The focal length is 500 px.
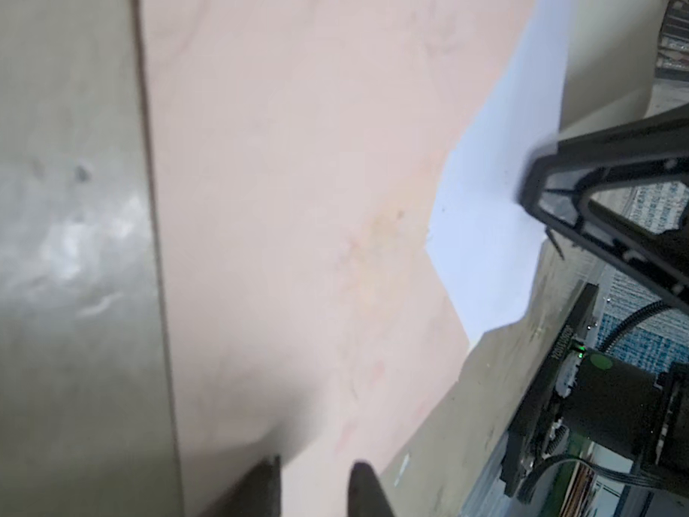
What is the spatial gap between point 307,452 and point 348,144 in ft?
0.204

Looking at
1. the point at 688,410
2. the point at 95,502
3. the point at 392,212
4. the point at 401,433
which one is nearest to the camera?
the point at 95,502

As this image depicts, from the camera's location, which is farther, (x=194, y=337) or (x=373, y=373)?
(x=373, y=373)

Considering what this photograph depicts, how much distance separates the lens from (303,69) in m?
0.066

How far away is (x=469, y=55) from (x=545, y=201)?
0.177 ft

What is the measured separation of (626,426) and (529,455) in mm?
70

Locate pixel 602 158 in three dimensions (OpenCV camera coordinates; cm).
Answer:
(6.6, -2.5, 13.2)

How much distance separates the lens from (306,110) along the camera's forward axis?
69 mm

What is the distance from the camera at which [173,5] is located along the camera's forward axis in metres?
0.049

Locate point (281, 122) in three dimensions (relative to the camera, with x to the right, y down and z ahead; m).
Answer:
(-0.009, -0.017, 0.067)

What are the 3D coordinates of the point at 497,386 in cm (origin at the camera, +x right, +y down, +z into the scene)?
(7.6, 5.9, 26.9)

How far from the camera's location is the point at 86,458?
6.2cm

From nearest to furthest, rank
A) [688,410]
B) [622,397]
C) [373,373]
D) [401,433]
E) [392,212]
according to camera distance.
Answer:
[392,212] < [373,373] < [401,433] < [688,410] < [622,397]

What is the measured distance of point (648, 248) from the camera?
5.64 inches

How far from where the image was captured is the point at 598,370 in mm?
395

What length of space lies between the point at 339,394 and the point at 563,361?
0.329 meters

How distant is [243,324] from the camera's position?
3.04 inches

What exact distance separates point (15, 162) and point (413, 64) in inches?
2.50

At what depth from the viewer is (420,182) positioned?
0.104 m

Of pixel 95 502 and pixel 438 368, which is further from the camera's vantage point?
pixel 438 368

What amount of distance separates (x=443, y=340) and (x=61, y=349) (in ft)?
0.402

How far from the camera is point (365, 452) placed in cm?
13.6

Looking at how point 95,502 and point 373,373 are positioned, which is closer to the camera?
point 95,502
